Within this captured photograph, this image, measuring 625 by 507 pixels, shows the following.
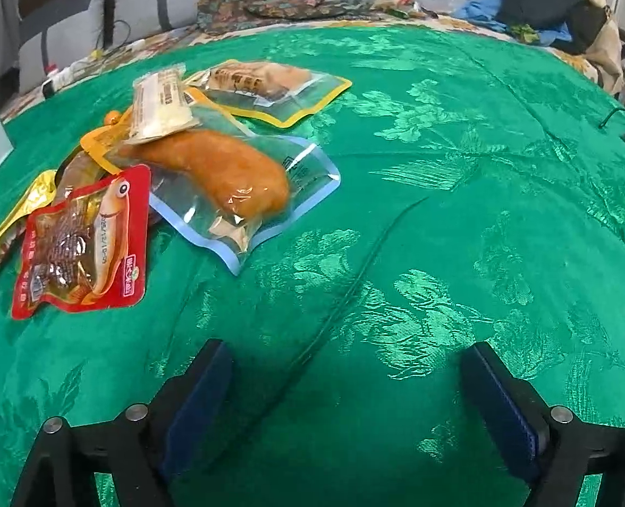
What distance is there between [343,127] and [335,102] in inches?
1.64

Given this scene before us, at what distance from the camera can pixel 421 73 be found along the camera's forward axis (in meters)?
0.278

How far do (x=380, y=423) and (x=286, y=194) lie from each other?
10.6 centimetres

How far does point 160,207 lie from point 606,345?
0.228m

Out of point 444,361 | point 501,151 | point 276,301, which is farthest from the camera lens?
point 501,151

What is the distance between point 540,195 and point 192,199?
0.197 meters

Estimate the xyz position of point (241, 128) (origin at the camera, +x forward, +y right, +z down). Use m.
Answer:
(0.184, -0.044, -0.074)

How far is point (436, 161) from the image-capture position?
0.605 ft

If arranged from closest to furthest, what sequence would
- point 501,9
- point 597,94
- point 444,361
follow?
point 444,361
point 597,94
point 501,9

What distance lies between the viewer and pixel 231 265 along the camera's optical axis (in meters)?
0.139

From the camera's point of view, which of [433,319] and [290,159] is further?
[290,159]

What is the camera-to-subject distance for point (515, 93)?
25.5cm

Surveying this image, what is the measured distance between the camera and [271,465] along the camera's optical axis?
94mm

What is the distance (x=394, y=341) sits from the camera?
0.387 feet

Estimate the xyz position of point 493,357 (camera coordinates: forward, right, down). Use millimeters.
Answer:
(93, 60, 35)

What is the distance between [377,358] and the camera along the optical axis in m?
0.115

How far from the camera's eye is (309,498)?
0.280 feet

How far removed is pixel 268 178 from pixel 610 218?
21.3 centimetres

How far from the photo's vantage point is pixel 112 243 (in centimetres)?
14.6

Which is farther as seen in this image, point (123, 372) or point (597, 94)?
point (597, 94)

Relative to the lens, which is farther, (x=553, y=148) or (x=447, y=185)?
(x=553, y=148)

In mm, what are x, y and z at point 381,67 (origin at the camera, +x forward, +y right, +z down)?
(289, 66, -190)

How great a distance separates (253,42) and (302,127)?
0.898 feet
